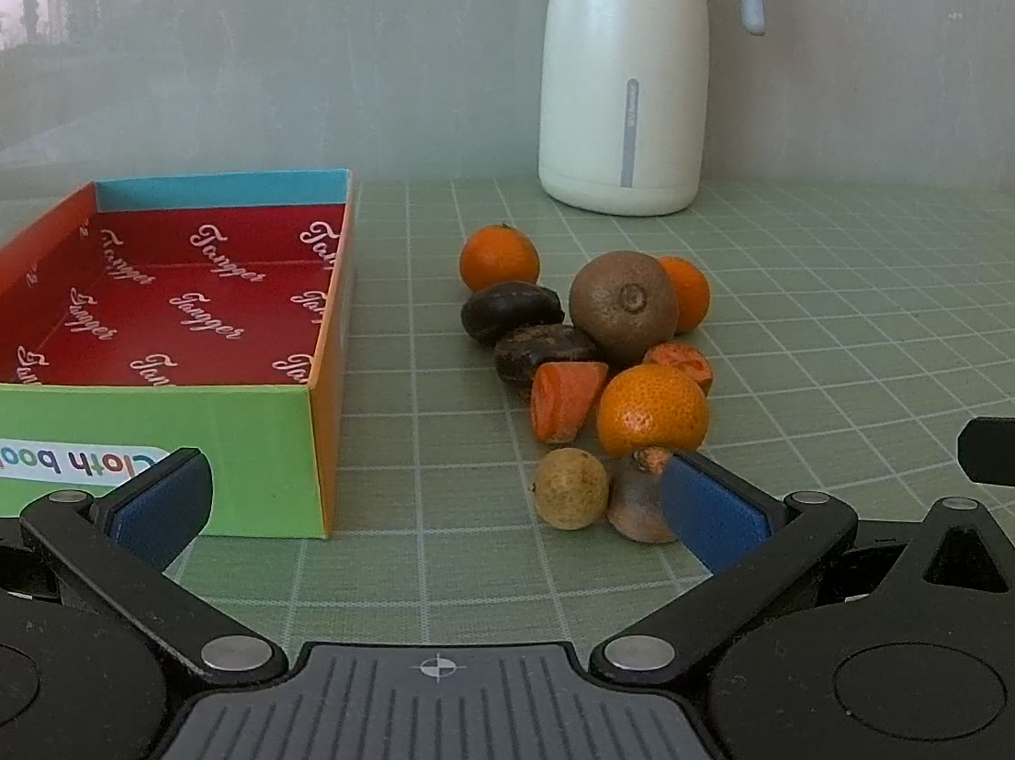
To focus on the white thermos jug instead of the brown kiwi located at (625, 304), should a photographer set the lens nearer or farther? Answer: farther
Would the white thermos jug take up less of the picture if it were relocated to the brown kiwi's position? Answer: no
